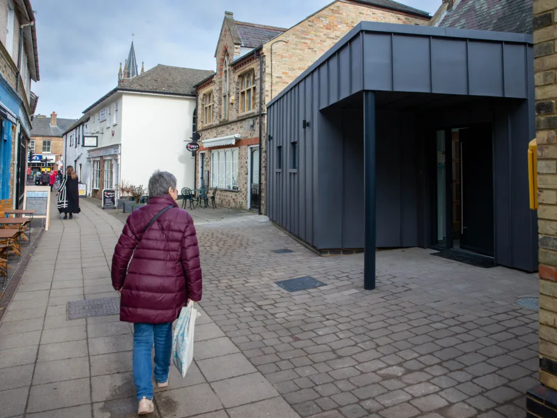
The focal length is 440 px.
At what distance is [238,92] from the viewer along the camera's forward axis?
19.2 meters

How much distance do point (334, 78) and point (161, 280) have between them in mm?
5980

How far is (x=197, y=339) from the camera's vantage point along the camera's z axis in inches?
180

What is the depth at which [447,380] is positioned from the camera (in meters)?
3.65

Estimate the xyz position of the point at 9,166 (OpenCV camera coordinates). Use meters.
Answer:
(-7.90, -1.26, 12.95)

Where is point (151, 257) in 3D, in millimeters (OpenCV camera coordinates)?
(-899, 345, 3129)

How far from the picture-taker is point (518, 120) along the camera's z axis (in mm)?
7247

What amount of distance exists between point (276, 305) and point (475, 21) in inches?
318

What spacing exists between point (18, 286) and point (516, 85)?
819 centimetres

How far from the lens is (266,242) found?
432 inches

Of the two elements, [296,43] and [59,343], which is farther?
[296,43]

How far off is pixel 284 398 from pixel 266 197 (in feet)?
38.7

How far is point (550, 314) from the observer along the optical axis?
9.04 feet

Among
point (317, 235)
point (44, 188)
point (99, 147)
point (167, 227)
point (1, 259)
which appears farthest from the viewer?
point (99, 147)

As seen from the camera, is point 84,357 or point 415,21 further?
point 415,21

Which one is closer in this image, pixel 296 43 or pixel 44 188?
pixel 44 188

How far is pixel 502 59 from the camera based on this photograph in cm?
715

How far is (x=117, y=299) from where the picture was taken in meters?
5.95

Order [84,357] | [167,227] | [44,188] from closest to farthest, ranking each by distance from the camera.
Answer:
1. [167,227]
2. [84,357]
3. [44,188]

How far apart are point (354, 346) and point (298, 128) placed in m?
7.17

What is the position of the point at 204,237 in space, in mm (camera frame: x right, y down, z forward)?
(-1944, 754, 11647)

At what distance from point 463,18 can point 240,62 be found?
10.1m

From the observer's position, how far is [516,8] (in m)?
9.00
